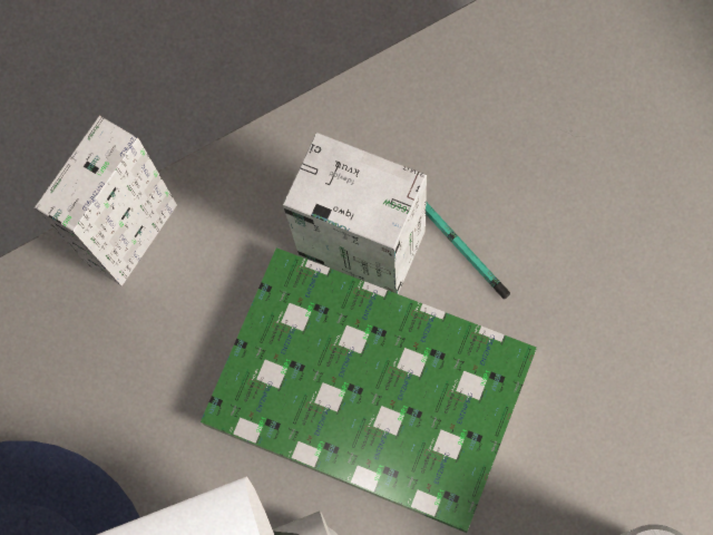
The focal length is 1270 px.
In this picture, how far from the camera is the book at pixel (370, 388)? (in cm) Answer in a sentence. From the viewpoint of this photo, the book at pixel (370, 388) is 108.9 centimetres away.
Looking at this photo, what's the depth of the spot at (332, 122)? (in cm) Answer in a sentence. The depth at the spot at (332, 122) is 118.0 centimetres.
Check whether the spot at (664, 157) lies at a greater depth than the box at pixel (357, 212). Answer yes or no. Yes.
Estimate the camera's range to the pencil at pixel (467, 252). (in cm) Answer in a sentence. The depth of the pencil at pixel (467, 252) is 113.3 centimetres.
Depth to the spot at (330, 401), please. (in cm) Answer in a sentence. By my estimate, the spot at (330, 401) is 108.8 centimetres from the camera.
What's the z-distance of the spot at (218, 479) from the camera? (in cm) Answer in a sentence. By my estimate, the spot at (218, 479) is 109.8 centimetres from the camera.
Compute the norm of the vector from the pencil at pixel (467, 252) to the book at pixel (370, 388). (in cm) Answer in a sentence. The straight-line distance between the pencil at pixel (467, 252) and the book at pixel (370, 388) is 15.2 centimetres.
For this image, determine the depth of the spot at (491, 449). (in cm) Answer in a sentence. In this image, the depth of the spot at (491, 449) is roughly 107.1 centimetres.
